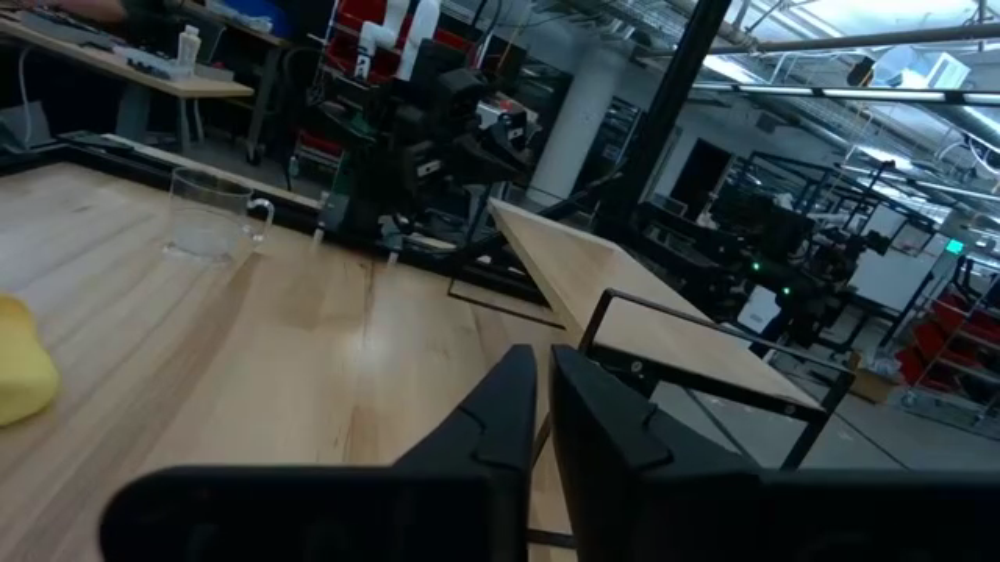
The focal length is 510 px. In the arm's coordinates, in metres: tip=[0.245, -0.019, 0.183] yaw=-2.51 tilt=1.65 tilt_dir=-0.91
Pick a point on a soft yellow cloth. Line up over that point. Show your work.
Soft yellow cloth: pixel (28, 375)
Where the gripper would land: below the image
Error right in the image ≈ -0.222 m
Error up in the image ≈ 0.147 m
Image right, in the arm's axes = (cos(yaw), sin(yaw)) = (cos(-2.51), sin(-2.51)) = (-0.807, -0.590)
Image up, in the arm's axes = (-sin(yaw), cos(yaw)) = (0.590, -0.807)
Move = error right * image right + error up * image up = -0.222 * (-0.807, -0.590) + 0.147 * (0.590, -0.807) = (0.266, 0.012) m
Target = tip + move = (0.245, -0.019) + (0.266, 0.012) = (0.511, -0.007) m
Length of the move = sqrt(0.266^2 + 0.012^2) = 0.266 m
Lined up to begin with (within 0.02 m)? 0.266 >= 0.02, so no
